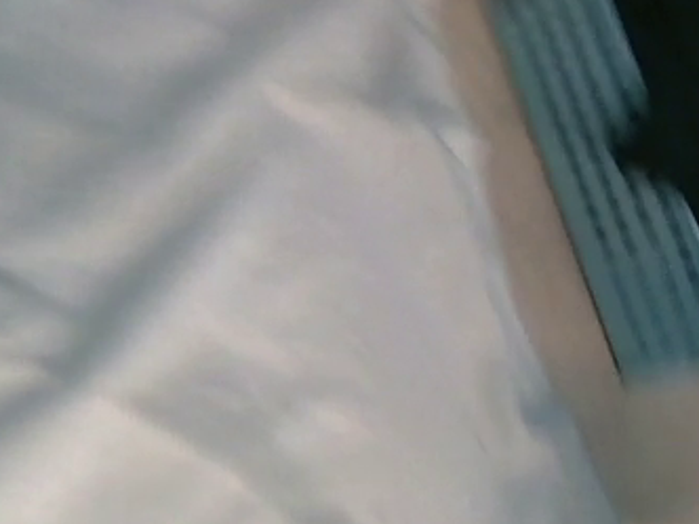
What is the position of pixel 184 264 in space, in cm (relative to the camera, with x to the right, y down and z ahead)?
(-6.8, 0.1, 33.7)

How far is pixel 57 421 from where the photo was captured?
0.281 metres

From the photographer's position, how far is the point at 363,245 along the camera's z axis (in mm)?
410

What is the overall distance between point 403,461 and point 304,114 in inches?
6.96

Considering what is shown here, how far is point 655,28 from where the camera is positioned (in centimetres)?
52.6

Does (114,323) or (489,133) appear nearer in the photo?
(114,323)

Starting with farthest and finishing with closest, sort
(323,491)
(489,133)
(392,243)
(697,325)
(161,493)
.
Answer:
(489,133) → (697,325) → (392,243) → (323,491) → (161,493)

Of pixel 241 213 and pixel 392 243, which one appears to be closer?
pixel 241 213

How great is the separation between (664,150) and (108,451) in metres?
0.340

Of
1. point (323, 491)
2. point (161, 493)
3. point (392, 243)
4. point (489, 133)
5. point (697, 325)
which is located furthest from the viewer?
point (489, 133)

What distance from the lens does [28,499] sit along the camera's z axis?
26.5cm

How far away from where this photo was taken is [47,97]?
0.323m

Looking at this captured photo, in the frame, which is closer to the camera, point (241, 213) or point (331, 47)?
point (241, 213)

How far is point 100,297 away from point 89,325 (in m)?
0.012

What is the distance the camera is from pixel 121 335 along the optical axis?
30.7cm

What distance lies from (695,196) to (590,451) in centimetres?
15.7

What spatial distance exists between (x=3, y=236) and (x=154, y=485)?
10.5 cm

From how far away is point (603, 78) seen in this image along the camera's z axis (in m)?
0.503

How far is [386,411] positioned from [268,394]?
0.216ft

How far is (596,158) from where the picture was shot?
1.681 feet

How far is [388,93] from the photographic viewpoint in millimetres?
465

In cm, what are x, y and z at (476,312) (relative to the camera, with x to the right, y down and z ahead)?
(6.9, 2.8, 44.8)

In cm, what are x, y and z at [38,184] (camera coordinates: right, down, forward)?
(-11.8, -2.9, 30.8)
